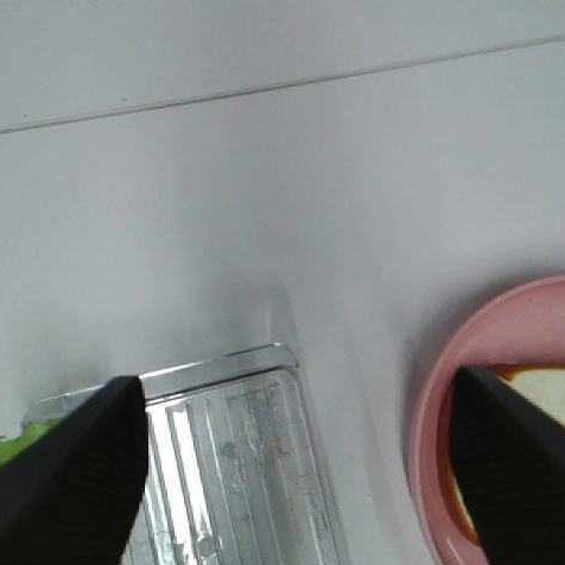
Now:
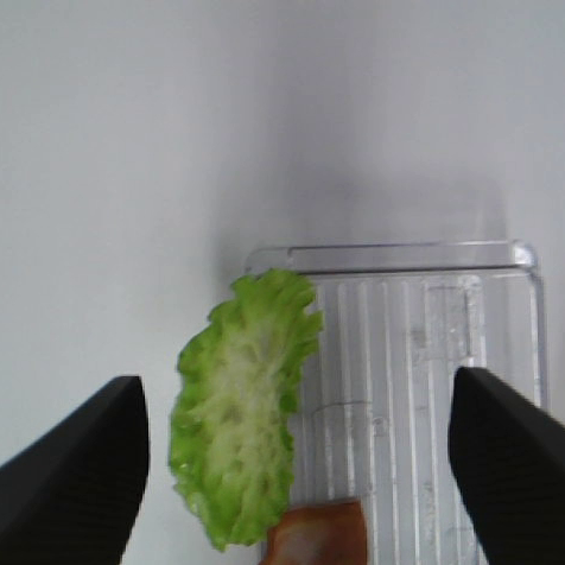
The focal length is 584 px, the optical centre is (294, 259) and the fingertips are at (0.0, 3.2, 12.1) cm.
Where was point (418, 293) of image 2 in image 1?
[220, 406]
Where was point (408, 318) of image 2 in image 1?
[215, 433]
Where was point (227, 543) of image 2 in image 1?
out of view
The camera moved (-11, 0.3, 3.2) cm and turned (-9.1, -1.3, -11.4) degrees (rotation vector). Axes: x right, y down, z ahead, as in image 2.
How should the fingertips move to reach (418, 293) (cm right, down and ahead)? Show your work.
Same point in image 1: (220, 406)
Lens distortion: small
Corrected for the turn = (220, 406) rotated by (9.1, 1.3, 11.4) degrees = (217, 295)
Shift in x = 217 - 418 = -201 px
Pixels from centre = 217 - 294 = -77 px
Depth = (focal length * move right - pixels from centre * move ahead) / shift = (584 * (-11) - (-77) * 3.2) / (-201) = (-6424 - (-246.4)) / (-201) = -6177.6 / (-201) = 30.7 cm
Right of the camera = (x - centre x) * depth / focal length = (418 - 294) * 30.7 / 584 = 6.5 cm
Down from the camera = (y - centre y) * depth / focal length = (293 - 259) * 30.7 / 584 = 1.8 cm
Offset = (right, down, depth) - fingertips = (6.5, 1.8, 30.7) - (0.0, 3.2, 12.1) = (6.5, -1.4, 18.6) cm
Is that point where the fingertips would close? no
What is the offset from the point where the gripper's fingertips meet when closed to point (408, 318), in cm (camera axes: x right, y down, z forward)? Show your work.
Same point in image 1: (215, 433)
Lens distortion: small
Corrected for the turn = (215, 433) rotated by (9.1, 1.3, 11.4) degrees = (208, 319)
Shift in x = 208 - 408 = -200 px
Pixels from centre = 208 - 294 = -86 px
Depth = (focal length * move right - pixels from centre * move ahead) / shift = (584 * (-11) - (-86) * 3.2) / (-200) = (-6424 - (-275.2)) / (-200) = -6148.8 / (-200) = 30.7 cm
Right of the camera = (x - centre x) * depth / focal length = (408 - 294) * 30.7 / 584 = 6.0 cm
Down from the camera = (y - centre y) * depth / focal length = (318 - 259) * 30.7 / 584 = 3.1 cm
Offset = (right, down, depth) - fingertips = (6.0, 3.1, 30.7) - (0.0, 3.2, 12.1) = (6.0, -0.1, 18.6) cm
Is that point where the fingertips would close? no
